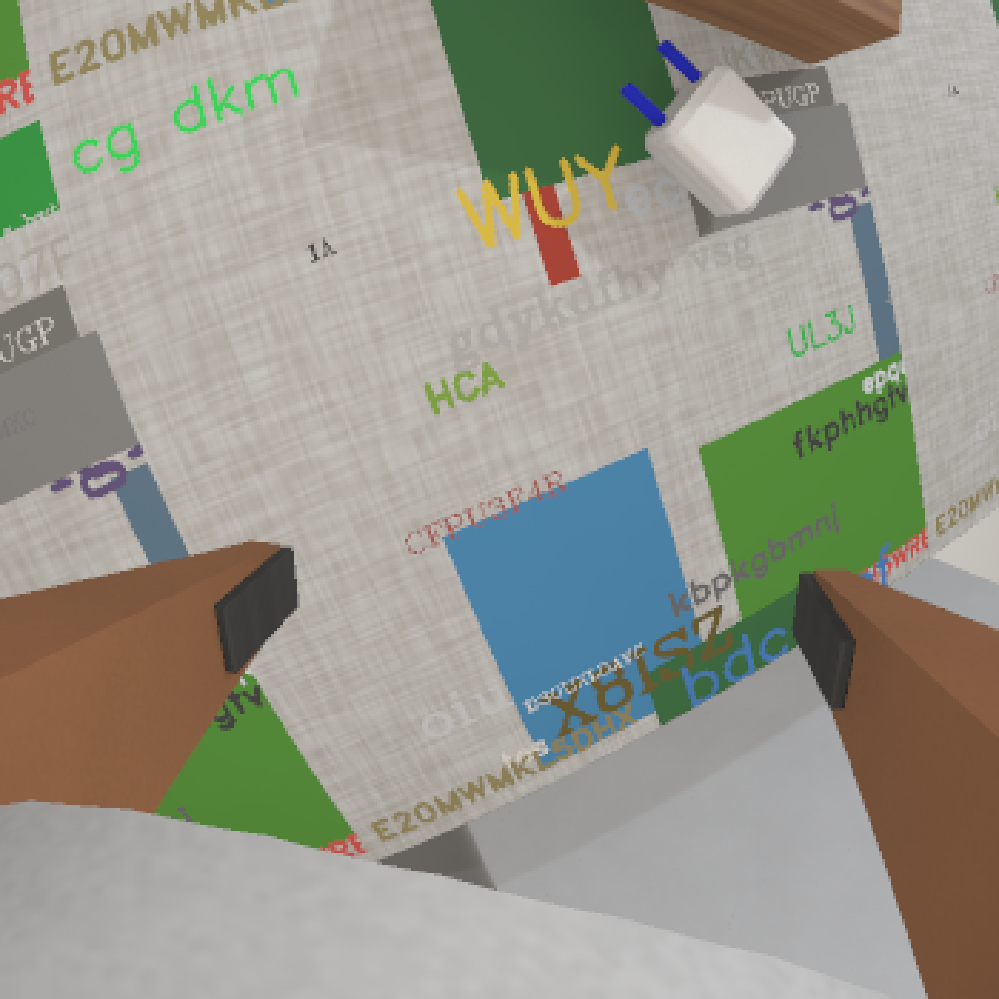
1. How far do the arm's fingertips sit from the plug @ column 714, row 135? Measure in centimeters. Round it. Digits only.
14
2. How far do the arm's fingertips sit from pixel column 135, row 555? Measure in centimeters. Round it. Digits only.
13
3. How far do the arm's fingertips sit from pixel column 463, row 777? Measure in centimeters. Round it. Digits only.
14
